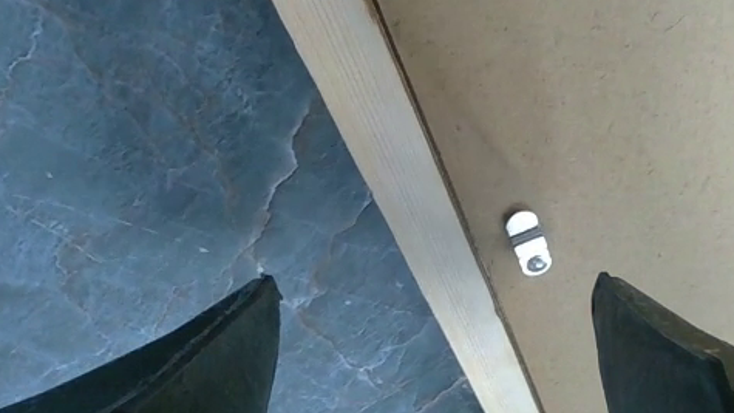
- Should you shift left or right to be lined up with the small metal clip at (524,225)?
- right
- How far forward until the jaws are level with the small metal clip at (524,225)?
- approximately 0.022 meters
